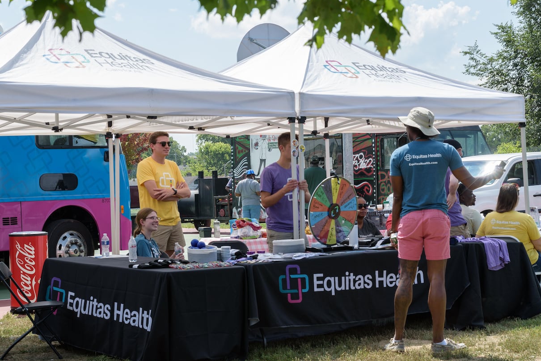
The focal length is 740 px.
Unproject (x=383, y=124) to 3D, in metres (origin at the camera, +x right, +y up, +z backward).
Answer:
(1.48, 0.73, -9.69)

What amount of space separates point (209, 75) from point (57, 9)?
401 centimetres

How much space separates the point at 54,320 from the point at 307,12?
13.7ft

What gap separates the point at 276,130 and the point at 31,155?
3410 millimetres

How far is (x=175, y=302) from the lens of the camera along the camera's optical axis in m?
5.26

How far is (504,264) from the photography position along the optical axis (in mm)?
6948

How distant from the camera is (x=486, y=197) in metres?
12.7

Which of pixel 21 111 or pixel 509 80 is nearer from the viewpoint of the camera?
pixel 21 111

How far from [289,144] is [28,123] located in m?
2.59

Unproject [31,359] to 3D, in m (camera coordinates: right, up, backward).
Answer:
(-1.91, -1.43, -5.84)

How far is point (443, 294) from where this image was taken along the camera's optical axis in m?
5.57

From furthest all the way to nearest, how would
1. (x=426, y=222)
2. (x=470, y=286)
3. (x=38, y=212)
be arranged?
(x=38, y=212) → (x=470, y=286) → (x=426, y=222)

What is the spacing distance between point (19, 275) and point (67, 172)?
2.51 metres

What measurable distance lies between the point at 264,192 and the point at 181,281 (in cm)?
190

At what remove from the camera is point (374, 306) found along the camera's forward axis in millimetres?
6328

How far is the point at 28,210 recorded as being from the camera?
10.00 metres

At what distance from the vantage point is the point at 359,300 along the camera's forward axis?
624cm

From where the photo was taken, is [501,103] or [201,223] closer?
[501,103]

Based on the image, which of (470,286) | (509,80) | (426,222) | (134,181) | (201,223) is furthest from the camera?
(134,181)

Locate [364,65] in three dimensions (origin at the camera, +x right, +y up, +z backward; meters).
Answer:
(1.01, 1.23, -7.94)

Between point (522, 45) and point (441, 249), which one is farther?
point (522, 45)

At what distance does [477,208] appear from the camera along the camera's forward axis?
12601mm

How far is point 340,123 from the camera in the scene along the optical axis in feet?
31.7
